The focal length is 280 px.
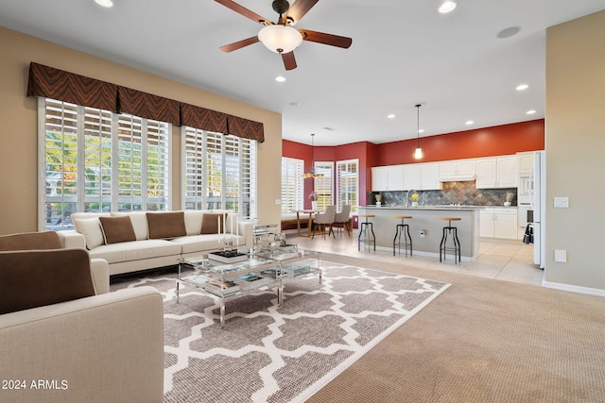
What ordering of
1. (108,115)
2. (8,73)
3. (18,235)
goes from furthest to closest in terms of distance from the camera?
1. (108,115)
2. (8,73)
3. (18,235)

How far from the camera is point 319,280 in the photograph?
3.48 m

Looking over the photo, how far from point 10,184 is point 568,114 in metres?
6.48

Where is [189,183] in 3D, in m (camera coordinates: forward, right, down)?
(5.01, -2.00, -0.32)

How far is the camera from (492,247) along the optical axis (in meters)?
6.29

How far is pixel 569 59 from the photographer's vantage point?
3.21 metres

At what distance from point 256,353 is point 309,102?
16.6ft

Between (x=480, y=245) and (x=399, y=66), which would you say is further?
(x=480, y=245)

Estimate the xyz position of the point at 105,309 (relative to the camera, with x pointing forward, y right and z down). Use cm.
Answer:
(109, -76, 42)

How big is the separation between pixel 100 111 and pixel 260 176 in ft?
9.76

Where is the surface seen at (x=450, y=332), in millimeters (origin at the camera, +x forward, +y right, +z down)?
(2242, 1172, 1041)

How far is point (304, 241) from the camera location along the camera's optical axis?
732 centimetres

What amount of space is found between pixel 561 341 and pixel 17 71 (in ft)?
19.9

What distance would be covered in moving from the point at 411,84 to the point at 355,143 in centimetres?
469

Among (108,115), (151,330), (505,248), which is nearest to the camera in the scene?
(151,330)

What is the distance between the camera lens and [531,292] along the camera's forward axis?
3.21 meters

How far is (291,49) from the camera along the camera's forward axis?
278cm

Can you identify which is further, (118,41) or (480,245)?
(480,245)

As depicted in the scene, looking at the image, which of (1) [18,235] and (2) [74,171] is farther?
(2) [74,171]

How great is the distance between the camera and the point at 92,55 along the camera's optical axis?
3932mm

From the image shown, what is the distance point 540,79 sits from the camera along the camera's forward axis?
4.68 metres

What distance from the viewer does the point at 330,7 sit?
296cm

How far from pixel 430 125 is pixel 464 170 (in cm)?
162
